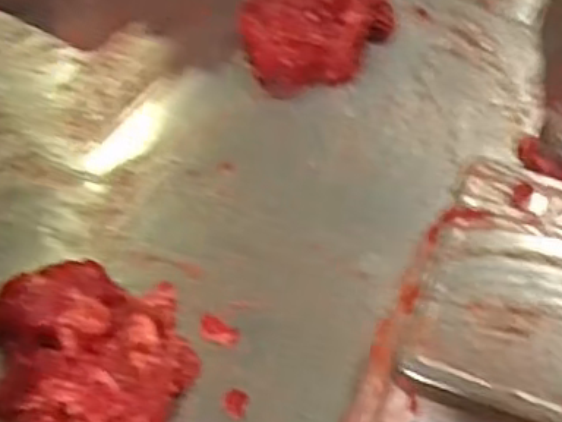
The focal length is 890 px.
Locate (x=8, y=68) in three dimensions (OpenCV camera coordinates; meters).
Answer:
(-0.248, -0.130, 0.838)

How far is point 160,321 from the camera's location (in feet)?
2.11

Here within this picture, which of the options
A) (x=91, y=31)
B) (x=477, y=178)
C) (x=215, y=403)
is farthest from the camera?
(x=91, y=31)

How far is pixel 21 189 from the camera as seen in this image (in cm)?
73.5

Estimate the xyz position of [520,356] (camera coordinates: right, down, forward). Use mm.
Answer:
(132, 80, 482)

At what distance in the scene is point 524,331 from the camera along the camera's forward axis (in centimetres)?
49.1

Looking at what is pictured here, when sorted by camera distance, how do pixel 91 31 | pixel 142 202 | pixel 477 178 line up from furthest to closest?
pixel 91 31 > pixel 142 202 > pixel 477 178

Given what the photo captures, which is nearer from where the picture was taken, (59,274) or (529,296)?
(529,296)

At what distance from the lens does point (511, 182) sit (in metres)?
0.56

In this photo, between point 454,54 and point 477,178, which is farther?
point 454,54

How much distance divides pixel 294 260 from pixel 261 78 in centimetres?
19.3

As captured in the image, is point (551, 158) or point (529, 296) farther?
point (551, 158)

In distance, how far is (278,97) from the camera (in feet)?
2.65

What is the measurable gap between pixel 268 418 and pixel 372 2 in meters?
0.41

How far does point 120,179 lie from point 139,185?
0.057 ft

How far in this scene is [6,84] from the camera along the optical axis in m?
0.82

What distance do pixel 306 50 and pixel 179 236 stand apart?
0.21 m

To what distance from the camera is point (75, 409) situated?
577 millimetres

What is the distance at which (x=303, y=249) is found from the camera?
27.92 inches

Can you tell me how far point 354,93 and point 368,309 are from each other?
0.23 metres

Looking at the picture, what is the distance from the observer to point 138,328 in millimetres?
622

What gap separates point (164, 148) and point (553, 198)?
0.35 metres

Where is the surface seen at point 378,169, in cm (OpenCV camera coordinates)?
(8.3, -3.5, 75.7)
